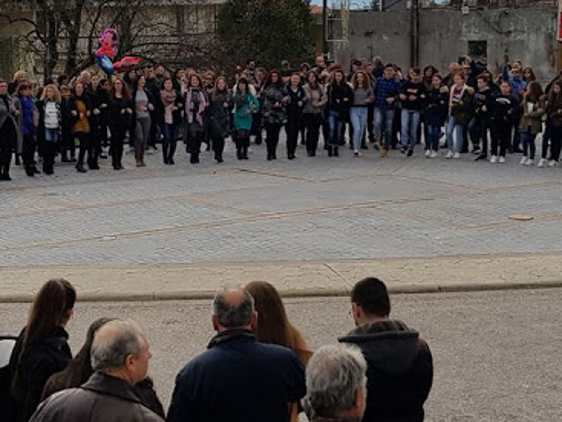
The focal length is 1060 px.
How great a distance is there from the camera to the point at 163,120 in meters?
21.6

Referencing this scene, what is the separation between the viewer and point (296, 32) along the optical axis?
5189 centimetres

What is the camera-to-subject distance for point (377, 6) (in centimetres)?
5542

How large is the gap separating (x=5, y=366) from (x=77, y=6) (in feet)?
92.4

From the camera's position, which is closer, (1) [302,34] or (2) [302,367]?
(2) [302,367]

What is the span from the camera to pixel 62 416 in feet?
13.6

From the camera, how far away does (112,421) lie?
4.11 metres

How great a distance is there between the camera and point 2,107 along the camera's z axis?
19.0 meters

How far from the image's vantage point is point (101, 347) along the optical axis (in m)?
4.25

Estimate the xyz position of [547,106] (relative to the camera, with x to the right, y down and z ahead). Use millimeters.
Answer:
(5157, -2035, 20753)

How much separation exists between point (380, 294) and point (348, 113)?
56.3ft

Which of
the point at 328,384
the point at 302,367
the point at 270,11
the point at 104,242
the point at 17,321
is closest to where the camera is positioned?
the point at 328,384

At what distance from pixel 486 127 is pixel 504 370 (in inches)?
527

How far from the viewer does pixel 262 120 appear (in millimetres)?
22449

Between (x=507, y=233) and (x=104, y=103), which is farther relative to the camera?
(x=104, y=103)

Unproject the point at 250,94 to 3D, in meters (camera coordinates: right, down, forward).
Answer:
(-0.64, -2.43, 22.02)

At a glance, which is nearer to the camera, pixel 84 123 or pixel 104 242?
pixel 104 242

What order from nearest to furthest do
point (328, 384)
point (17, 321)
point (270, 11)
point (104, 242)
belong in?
point (328, 384)
point (17, 321)
point (104, 242)
point (270, 11)

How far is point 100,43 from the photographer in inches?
1123

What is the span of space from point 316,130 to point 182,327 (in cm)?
1247

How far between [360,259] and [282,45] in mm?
38145

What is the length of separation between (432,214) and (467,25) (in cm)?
2411

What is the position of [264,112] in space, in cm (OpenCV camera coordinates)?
(-35, -205, 2204)
